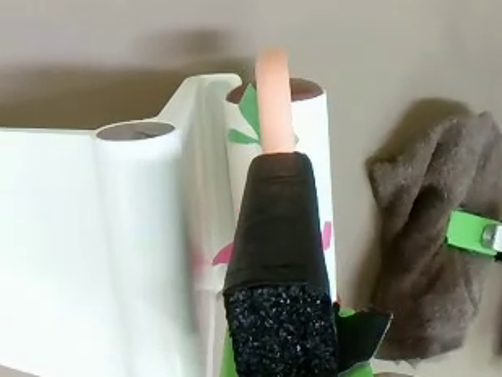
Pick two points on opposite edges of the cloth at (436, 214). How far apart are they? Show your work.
Actual span: about 14.7 cm
Edges: (436, 124), (436, 355)
Apparent span = 355 - 124 = 231 px
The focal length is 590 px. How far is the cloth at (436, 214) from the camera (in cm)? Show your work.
Distance from the camera = focal length * actual span / apparent span = 590 * 14.7 / 231 = 37.5 cm
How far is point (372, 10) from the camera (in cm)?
31.1
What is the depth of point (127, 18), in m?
0.23
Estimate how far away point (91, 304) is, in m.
0.19
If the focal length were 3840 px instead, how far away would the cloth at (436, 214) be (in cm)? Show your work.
Distance from the camera = focal length * actual span / apparent span = 3840 * 14.7 / 231 = 244.4 cm
